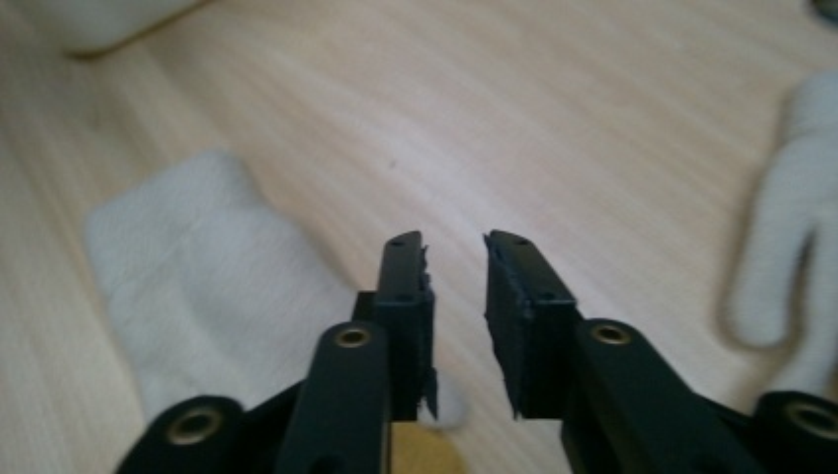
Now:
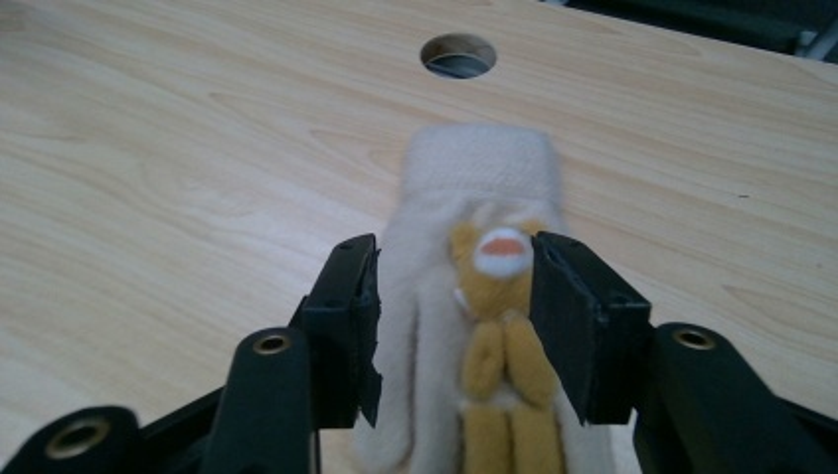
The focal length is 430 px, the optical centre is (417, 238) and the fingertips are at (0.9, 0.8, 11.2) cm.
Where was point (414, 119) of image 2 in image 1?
[793, 65]
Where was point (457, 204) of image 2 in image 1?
out of view
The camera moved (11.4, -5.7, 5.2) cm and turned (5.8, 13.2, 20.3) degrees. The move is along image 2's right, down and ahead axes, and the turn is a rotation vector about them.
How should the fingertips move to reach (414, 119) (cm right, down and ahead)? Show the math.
Same point in image 1: (793, 65)
Lens distortion: small
Corrected for the turn = (793, 65) rotated by (-5.8, -13.2, -20.3) degrees = (578, 49)
Shift in x = 578 − 414 = 164 px
Pixels from centre = 578 − 417 = 161 px
Depth = (focal length × move right − pixels from centre × move ahead) / shift = (430 × 11.4 − 161 × 5.2) / 164 = (4902 − 837.2) / 164 = 4064.8 / 164 = 24.8 cm
Right of the camera = (x − centre x) × depth / focal length = (414 − 417) × 24.8 / 430 = -0.2 cm
Down from the camera = (y − centre y) × depth / focal length = (119 − 238) × 24.8 / 430 = -6.9 cm
From the fingertips = (right, down, depth) − fingertips = (-0.2, -6.9, 24.8) − (0.9, 0.8, 11.2) = (-1.1, -7.7, 13.6) cm
Between the fingers? no
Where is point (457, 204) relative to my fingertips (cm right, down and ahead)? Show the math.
Same point in image 1: out of view, so can't triangulate
Estimated depth ≈ 19.1 cm
Right of the camera = (x − centre x) × depth / focal length = (457 − 417) × 19.1 / 430 = 1.8 cm
Down from the camera = (y − centre y) × depth / focal length = (204 − 238) × 19.1 / 430 = -1.5 cm
From the fingertips = (right, down, depth) − fingertips = (1.8, -1.5, 19.1) − (0.9, 0.8, 11.2) = (0.9, -2.3, 7.9) cm
Between the fingers? no
